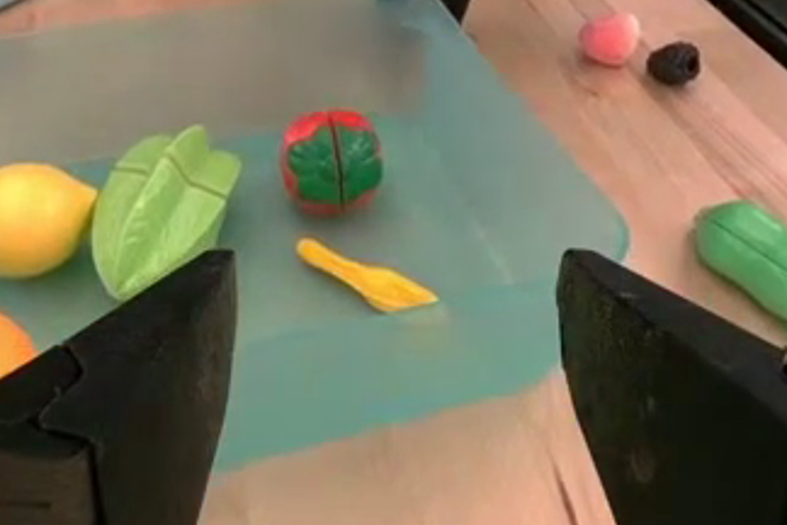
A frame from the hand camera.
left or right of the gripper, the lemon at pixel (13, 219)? left
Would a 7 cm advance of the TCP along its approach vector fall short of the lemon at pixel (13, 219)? yes
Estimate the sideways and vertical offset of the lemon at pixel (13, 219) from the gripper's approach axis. left by 12.7 cm and down by 6.7 cm
